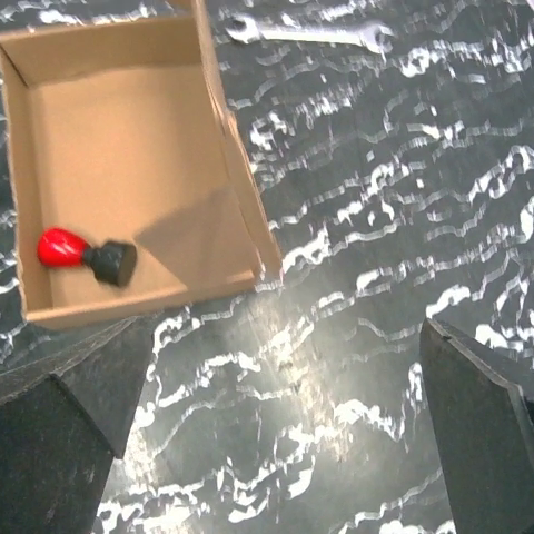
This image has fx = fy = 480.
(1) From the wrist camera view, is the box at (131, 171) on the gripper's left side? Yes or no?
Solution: Yes.
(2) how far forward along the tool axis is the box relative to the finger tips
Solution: 30 cm.
